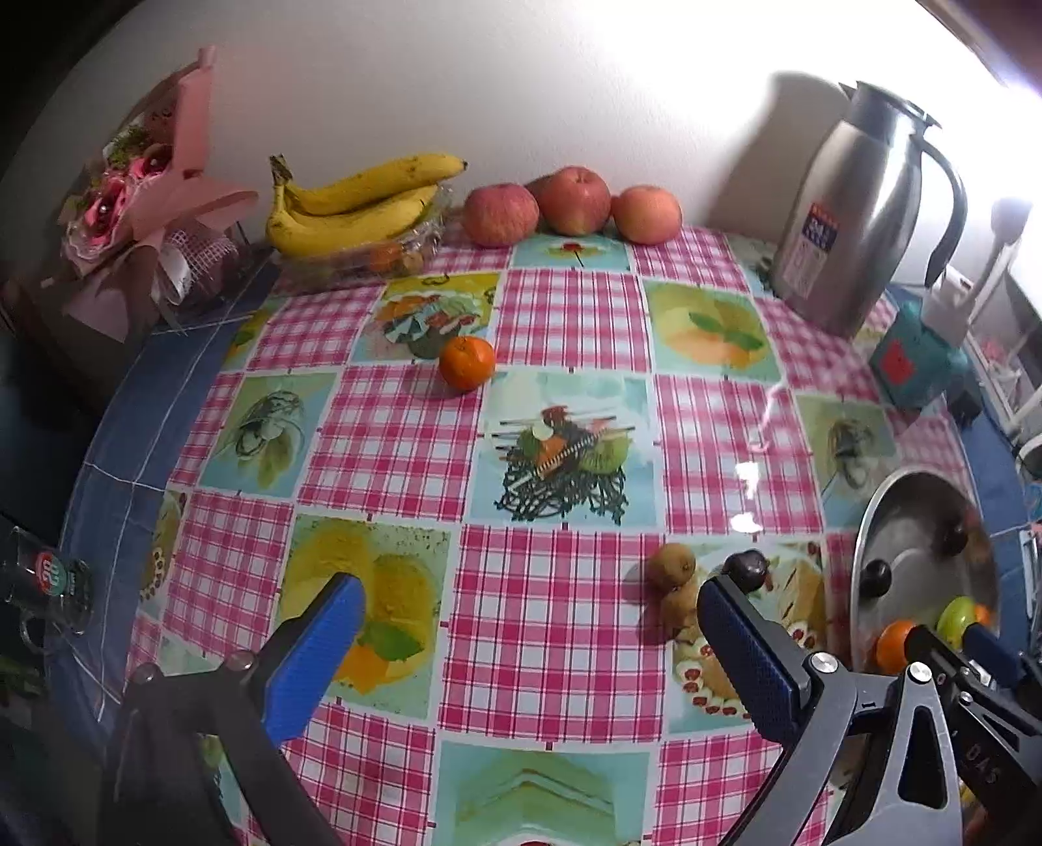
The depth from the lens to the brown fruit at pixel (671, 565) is 20 cm.
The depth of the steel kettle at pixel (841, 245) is 24 cm.
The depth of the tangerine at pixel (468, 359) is 26 cm.
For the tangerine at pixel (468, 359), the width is 4 cm.
